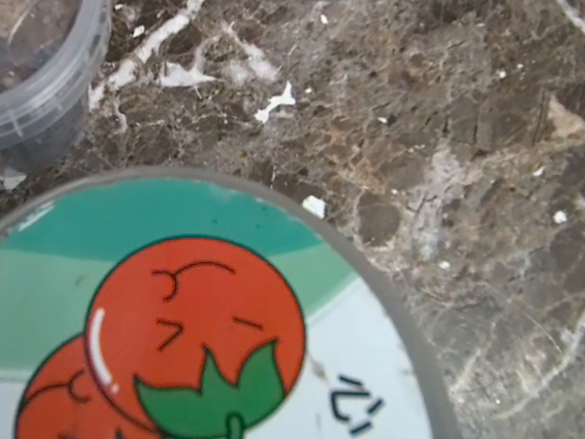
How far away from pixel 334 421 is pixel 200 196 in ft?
0.116

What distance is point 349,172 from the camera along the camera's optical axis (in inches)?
7.65

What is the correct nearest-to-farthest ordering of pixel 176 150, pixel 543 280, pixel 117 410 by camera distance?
pixel 117 410 → pixel 176 150 → pixel 543 280

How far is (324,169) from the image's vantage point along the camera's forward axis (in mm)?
192

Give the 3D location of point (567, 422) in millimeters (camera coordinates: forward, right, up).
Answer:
(200, 84, -59)

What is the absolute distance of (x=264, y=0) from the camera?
197mm

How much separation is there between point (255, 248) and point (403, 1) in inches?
6.48

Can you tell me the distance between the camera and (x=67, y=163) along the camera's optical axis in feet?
0.543

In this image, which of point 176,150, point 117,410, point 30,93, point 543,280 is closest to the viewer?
point 117,410

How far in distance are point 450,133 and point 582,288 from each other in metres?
0.065

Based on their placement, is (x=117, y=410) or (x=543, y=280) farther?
(x=543, y=280)

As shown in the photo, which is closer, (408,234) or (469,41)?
(408,234)

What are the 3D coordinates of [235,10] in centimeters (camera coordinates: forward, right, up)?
(19.3, -2.2, 7.3)

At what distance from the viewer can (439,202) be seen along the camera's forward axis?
0.202 meters

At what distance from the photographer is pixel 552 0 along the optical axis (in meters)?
0.233

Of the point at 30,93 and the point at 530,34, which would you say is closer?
the point at 30,93

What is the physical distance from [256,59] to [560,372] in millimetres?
141

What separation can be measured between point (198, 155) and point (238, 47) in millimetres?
42

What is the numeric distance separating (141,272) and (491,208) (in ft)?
0.521

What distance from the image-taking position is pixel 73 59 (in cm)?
11.0

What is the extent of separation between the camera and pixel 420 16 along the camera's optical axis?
0.705 feet

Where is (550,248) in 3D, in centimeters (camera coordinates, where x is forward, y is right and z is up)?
(21.1, 8.6, -0.8)

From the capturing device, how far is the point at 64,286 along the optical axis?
7.3cm
